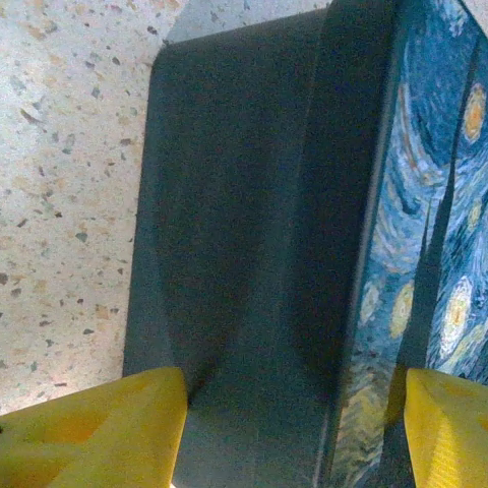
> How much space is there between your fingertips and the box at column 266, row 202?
About 1.8 in straight-line.
